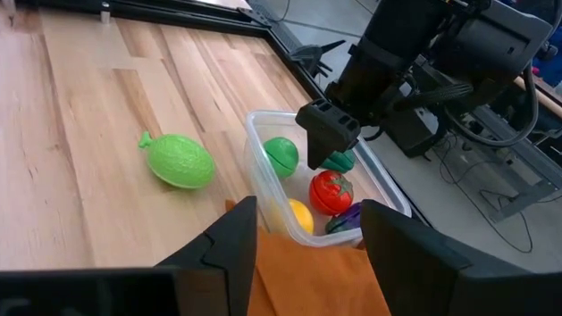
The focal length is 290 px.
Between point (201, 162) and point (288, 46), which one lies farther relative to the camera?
point (288, 46)

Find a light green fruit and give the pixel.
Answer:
[178,161]

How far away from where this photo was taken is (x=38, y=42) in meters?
0.35

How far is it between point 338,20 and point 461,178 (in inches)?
102.91

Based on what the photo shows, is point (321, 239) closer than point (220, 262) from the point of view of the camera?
No

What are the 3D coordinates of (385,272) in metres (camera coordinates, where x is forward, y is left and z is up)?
(0.088, -0.032, -0.035)

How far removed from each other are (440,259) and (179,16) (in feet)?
1.86

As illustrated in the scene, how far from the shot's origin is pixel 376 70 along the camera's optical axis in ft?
0.88

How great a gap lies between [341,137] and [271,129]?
4.89 inches

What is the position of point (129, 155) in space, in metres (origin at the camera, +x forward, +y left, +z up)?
(0.305, 0.161, 0.002)

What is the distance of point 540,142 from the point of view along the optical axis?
2388mm

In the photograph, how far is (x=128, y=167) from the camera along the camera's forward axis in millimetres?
296

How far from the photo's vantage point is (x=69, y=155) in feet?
0.91

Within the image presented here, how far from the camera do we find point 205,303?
47 millimetres

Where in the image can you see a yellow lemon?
(299, 215)

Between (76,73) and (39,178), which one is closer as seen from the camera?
(39,178)

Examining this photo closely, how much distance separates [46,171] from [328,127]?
0.26 m

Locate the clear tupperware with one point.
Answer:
(255, 119)

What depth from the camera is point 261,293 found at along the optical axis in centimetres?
23.1

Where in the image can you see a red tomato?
(331, 191)

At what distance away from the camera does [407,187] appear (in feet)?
7.19
